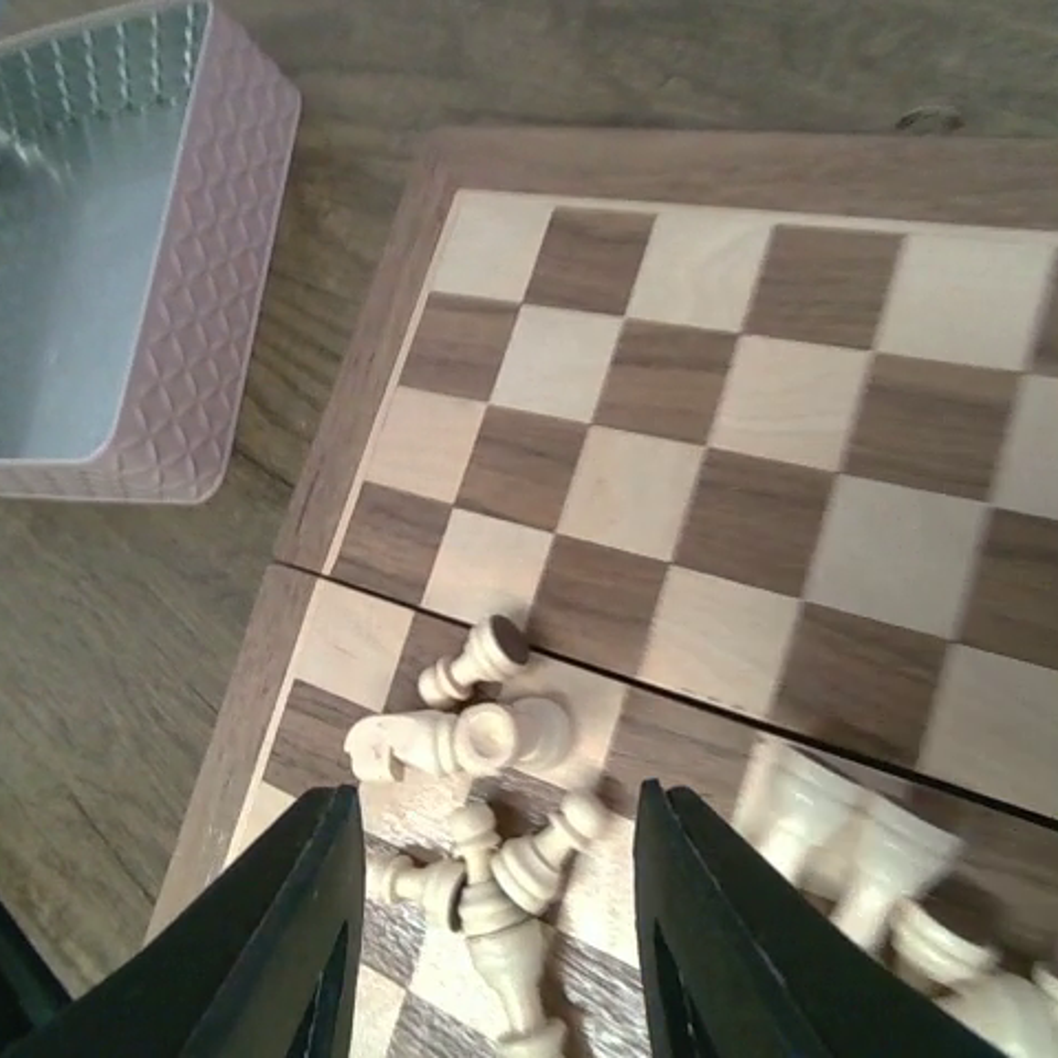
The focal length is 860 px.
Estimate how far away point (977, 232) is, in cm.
19.2
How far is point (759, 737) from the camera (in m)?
0.187
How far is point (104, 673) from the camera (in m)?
0.308
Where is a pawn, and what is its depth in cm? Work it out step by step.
Position in the image: (494, 655)
Edges: (419, 695), (523, 632)
Apparent size = sqrt((523 - 419)**2 + (695 - 632)**2) = 122 px
True size ~ 3.0 cm
Depth = focal length * true size / apparent size = 860 * 3.0 / 122 = 21.1 cm
